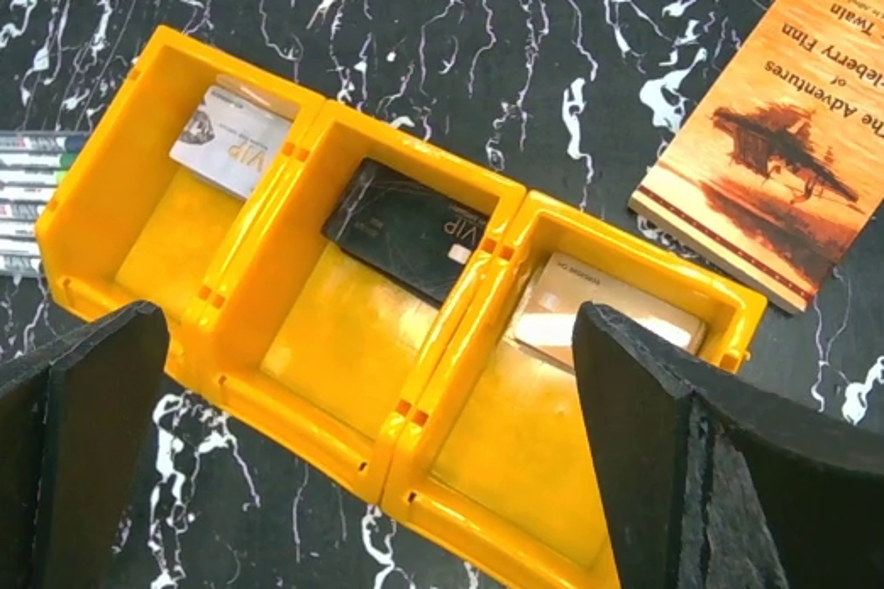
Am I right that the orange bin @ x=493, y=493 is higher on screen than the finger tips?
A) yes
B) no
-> B)
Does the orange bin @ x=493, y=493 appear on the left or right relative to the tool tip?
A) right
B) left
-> A)
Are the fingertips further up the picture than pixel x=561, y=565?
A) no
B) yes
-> B)
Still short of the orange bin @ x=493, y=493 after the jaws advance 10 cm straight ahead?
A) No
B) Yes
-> A)
